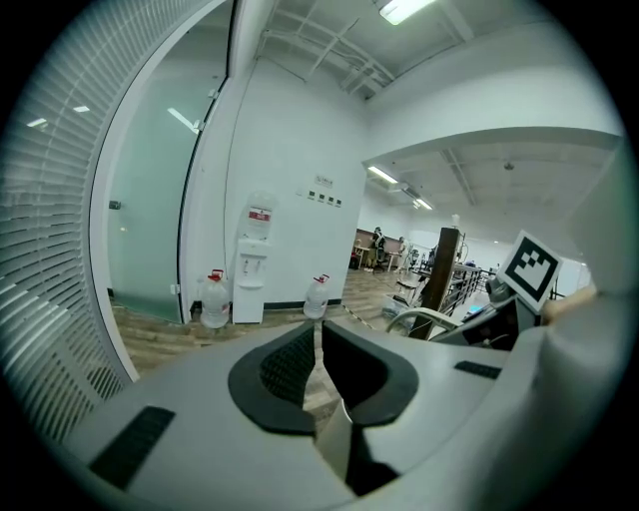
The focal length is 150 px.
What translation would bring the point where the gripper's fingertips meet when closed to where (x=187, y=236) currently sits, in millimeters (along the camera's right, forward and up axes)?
(-1090, 892, 191)

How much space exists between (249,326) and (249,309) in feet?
0.57

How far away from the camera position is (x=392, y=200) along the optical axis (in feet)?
15.57

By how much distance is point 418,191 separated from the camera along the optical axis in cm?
430.0

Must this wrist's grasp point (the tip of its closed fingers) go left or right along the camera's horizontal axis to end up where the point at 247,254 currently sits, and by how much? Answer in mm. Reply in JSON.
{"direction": "left", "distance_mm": 619}

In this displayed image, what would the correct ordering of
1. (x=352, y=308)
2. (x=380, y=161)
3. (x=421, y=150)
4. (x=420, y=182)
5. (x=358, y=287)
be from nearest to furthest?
(x=421, y=150) → (x=380, y=161) → (x=352, y=308) → (x=358, y=287) → (x=420, y=182)

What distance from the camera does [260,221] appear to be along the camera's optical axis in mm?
1238

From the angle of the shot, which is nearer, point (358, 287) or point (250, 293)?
point (250, 293)

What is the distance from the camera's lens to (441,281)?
0.96 metres

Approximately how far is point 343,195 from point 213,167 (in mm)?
1481

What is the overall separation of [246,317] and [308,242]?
1.05 meters

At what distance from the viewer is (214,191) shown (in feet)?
3.84

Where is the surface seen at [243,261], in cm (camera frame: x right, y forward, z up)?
(-65.2, 121.0, -7.9)

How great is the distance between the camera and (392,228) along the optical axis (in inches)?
196.29

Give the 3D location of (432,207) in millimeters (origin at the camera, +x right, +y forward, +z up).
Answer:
(4125, 4601, 1665)

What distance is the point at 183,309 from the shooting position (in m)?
1.01

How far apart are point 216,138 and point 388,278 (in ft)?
16.13

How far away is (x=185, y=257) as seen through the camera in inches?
39.78

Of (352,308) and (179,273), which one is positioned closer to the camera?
(179,273)

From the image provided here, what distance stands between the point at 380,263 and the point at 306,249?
385.8 centimetres

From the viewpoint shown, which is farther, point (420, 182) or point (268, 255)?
point (420, 182)

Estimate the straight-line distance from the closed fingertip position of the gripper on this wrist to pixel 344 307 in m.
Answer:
2.19

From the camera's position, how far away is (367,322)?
71.04 inches

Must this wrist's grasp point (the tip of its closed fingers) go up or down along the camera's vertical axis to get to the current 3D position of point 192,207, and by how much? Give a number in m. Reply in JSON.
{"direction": "up", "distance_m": 0.431}

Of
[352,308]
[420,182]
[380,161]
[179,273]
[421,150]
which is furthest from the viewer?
[420,182]

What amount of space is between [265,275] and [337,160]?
5.208 feet

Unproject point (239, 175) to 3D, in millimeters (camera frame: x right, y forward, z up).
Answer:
(-762, 1244, 741)
